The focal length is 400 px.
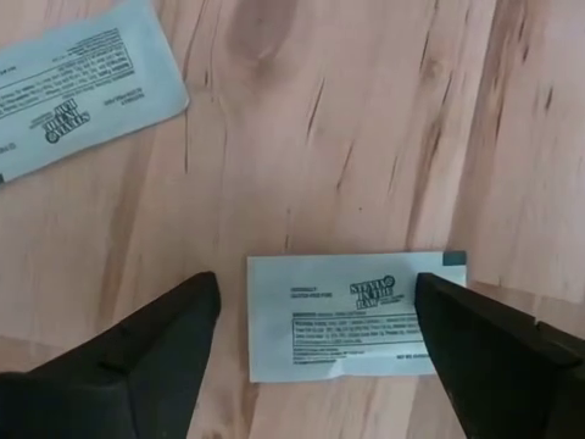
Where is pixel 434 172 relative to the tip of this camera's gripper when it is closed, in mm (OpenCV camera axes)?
(31, -32, 1)

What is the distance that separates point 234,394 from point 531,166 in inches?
4.09

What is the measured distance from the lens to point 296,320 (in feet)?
0.349

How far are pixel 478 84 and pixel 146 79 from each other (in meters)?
0.092

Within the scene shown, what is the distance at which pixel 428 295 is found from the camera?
9.8cm

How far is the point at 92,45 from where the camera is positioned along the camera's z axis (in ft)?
0.339

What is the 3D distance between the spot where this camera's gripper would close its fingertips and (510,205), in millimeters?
57

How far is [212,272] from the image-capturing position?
10.4cm

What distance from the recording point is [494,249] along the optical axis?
11.1 cm

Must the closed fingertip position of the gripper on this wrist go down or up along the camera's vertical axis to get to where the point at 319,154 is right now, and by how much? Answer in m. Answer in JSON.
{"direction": "up", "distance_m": 0.036}

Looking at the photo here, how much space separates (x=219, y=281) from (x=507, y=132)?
90 mm

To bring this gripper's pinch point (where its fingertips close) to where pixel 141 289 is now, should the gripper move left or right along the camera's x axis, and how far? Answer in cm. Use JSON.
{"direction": "left", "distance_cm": 4.8}

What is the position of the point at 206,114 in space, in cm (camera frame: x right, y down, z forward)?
(-2.3, -2.8, 10.6)

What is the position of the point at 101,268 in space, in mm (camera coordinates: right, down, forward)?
(-50, 13, 103)

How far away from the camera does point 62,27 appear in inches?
4.06

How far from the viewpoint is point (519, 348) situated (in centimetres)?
6.7

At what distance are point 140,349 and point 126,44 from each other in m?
0.081

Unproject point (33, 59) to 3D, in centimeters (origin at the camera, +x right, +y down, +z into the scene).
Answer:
(-6.8, -4.2, 10.2)

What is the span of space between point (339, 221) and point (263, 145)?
1.14 inches

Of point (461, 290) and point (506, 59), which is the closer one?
point (461, 290)

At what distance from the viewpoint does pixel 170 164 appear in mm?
105

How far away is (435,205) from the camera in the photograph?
11.0cm

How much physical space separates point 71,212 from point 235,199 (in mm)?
43
